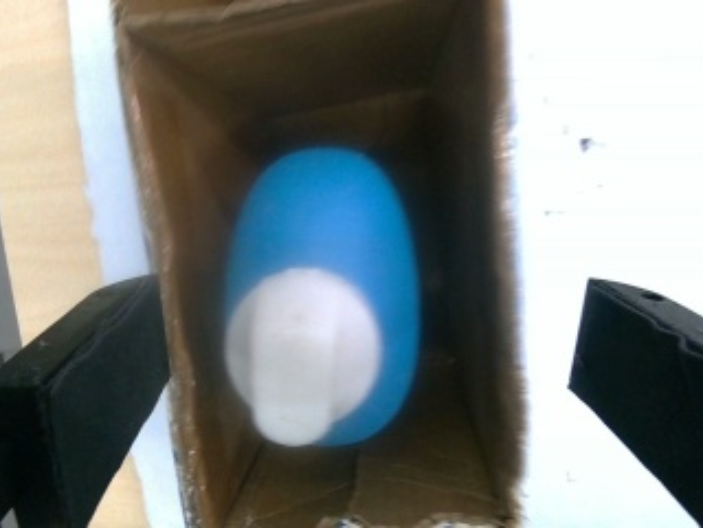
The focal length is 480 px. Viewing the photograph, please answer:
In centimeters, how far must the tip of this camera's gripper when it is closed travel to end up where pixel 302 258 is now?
1.7

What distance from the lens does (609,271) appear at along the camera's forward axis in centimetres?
28.0

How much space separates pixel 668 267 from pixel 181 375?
0.882 feet

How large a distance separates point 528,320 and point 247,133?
0.19 m

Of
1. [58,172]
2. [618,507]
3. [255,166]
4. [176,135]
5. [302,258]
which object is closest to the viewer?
[302,258]

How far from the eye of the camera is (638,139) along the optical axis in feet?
0.89

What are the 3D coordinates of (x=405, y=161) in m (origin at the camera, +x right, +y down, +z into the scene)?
(0.031, -0.059, 0.280)

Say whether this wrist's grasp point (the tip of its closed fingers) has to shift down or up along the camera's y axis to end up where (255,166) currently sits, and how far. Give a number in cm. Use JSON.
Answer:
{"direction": "up", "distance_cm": 5.5}

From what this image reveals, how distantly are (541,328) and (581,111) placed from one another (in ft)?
0.41

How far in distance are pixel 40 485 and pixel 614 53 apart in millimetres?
312

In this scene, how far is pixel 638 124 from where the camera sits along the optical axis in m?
0.27

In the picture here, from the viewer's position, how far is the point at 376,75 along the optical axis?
0.23 m

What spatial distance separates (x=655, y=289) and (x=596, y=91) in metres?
0.12

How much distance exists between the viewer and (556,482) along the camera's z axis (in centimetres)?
29.5

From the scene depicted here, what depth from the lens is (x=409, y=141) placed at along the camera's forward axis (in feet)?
0.91

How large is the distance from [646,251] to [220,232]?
237mm

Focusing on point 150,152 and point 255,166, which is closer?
point 150,152

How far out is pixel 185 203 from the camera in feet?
0.48

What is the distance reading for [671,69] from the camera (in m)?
0.27

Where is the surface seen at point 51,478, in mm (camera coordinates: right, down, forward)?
(-39, 28, 60)

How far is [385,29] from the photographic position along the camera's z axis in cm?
16.2

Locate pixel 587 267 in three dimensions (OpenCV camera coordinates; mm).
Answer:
(134, 2, 280)

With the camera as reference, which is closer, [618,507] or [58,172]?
[618,507]

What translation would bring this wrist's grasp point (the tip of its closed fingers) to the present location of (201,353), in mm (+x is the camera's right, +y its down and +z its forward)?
(-50, 21, 34)

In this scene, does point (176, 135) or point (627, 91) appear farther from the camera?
point (627, 91)

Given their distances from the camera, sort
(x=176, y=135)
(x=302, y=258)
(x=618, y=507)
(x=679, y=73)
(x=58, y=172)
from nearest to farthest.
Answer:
1. (x=302, y=258)
2. (x=176, y=135)
3. (x=679, y=73)
4. (x=618, y=507)
5. (x=58, y=172)

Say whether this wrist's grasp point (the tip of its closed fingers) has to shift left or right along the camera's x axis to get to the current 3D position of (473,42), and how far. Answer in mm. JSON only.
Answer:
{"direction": "right", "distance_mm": 30}
